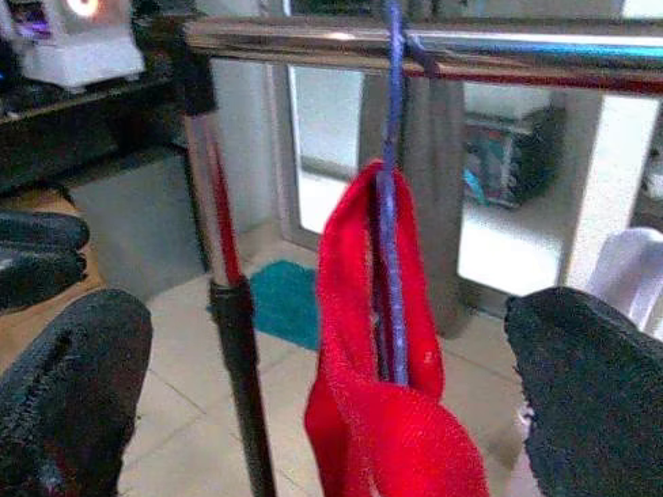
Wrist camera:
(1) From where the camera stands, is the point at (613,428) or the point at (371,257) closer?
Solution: The point at (613,428) sits closer.
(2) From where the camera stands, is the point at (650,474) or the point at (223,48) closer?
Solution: The point at (650,474) sits closer.
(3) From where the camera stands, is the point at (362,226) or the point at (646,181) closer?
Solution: The point at (362,226) sits closer.
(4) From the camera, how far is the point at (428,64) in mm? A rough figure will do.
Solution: I'd estimate 205 millimetres.
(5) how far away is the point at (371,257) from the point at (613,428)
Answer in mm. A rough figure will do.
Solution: approx 239 millimetres
